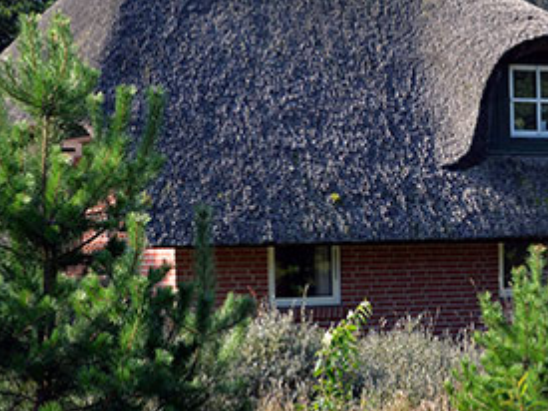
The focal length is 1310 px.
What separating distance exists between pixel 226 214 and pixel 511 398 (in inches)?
282

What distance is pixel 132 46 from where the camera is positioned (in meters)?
15.8

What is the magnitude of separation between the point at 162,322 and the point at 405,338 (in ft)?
21.0

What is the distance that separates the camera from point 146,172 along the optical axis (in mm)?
6206

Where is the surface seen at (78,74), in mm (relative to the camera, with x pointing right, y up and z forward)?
(-882, 601, 6266)

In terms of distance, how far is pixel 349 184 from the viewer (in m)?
14.7

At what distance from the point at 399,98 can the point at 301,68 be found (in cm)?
123

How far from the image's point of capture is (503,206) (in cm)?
1504

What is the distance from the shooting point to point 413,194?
14828mm

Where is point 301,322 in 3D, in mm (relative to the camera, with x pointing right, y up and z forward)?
(294, -1205, 13700)

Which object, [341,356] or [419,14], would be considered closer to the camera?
[341,356]

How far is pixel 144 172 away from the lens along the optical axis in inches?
244

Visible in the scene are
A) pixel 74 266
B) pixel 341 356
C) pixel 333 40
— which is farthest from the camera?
pixel 333 40

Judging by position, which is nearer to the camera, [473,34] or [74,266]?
[74,266]

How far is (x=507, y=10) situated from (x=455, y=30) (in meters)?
0.75

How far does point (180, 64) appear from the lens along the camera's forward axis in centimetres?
1566

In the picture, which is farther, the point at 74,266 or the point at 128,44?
the point at 128,44

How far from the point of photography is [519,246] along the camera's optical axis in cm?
1603

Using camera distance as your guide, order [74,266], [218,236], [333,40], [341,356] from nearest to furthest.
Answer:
1. [74,266]
2. [341,356]
3. [218,236]
4. [333,40]

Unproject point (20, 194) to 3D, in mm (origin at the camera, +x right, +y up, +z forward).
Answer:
(-1079, 48, 5955)

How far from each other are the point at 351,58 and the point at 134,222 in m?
10.7

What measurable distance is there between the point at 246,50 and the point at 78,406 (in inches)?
411

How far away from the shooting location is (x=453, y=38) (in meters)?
16.7
